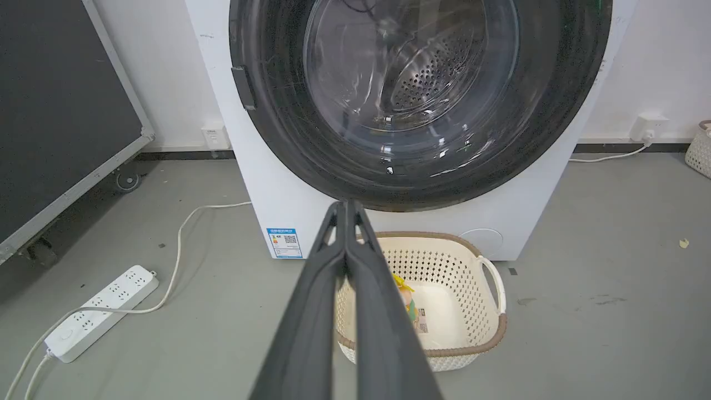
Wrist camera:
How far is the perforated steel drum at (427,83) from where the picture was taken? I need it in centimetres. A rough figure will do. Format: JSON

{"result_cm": 45}

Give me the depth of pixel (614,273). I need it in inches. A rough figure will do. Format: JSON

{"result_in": 25}

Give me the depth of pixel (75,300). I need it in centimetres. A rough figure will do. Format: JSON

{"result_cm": 68}

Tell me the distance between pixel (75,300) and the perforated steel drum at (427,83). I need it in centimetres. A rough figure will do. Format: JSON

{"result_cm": 100}

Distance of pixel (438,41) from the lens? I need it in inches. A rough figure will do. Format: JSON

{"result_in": 16}

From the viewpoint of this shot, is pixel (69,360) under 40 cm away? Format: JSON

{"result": false}

